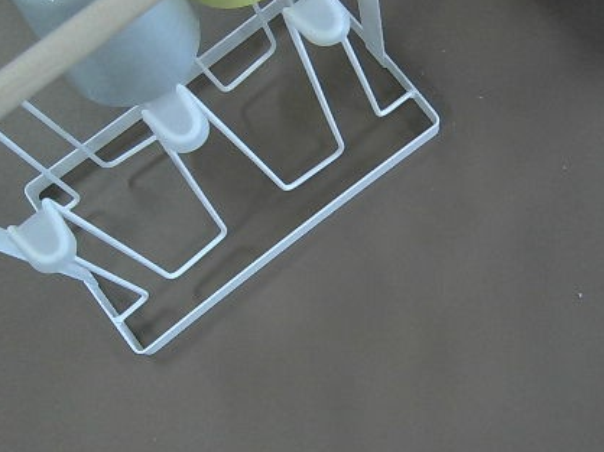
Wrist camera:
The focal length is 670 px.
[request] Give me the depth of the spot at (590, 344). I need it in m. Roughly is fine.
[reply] 0.37 m
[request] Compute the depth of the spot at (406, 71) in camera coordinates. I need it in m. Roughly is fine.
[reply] 0.43 m
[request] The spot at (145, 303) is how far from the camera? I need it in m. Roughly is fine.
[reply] 0.42 m
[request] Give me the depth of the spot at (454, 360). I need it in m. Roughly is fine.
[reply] 0.38 m
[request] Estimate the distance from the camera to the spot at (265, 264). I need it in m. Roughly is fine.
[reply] 0.41 m
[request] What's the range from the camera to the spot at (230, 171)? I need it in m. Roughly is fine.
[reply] 0.43 m
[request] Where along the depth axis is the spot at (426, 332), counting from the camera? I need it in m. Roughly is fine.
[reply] 0.39 m
